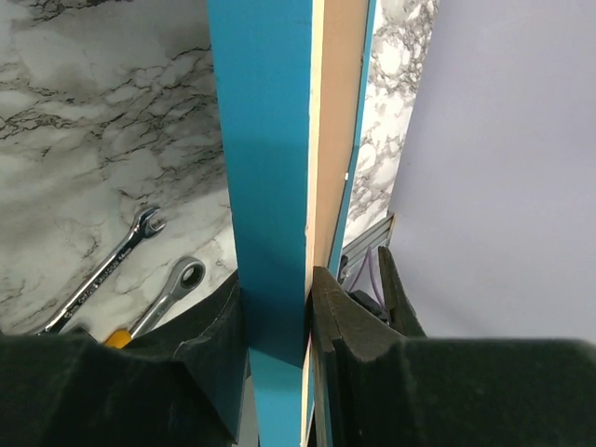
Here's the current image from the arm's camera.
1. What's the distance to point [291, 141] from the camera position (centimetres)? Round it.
9 centimetres
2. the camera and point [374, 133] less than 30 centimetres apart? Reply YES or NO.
NO
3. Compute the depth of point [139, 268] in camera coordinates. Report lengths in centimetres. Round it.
33 centimetres
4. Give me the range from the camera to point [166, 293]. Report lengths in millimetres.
359 millimetres
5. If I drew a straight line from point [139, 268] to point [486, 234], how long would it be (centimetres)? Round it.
66 centimetres
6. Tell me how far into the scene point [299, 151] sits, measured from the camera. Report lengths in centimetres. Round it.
9 centimetres
